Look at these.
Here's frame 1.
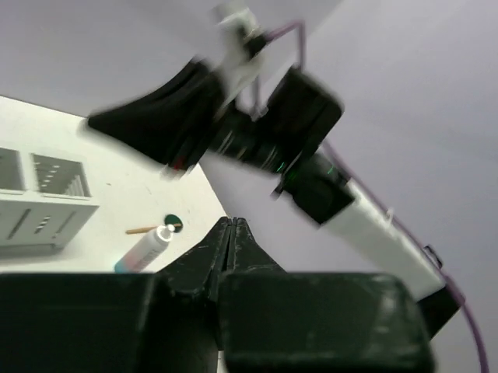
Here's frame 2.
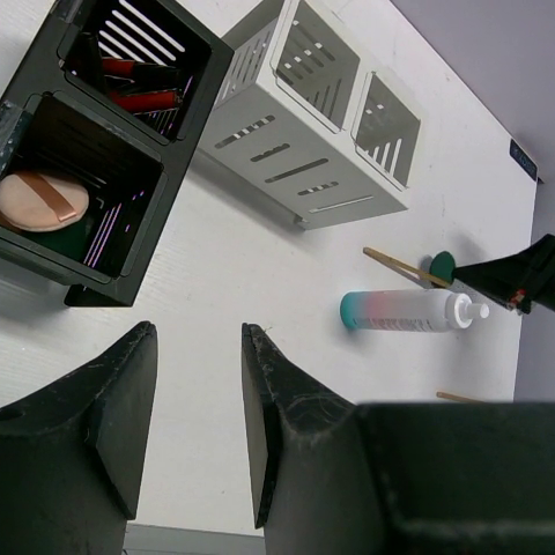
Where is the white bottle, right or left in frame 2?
Right.

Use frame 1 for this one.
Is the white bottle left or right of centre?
Left.

